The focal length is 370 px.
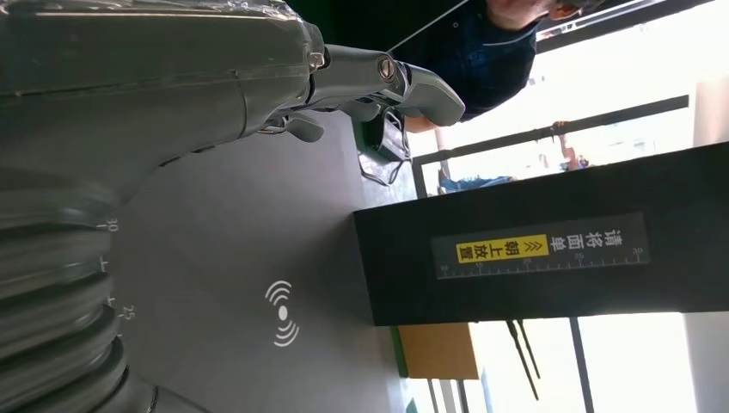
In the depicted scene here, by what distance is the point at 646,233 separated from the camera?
1.015ft

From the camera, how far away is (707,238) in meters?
0.292

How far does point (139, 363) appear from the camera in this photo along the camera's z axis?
0.182 meters
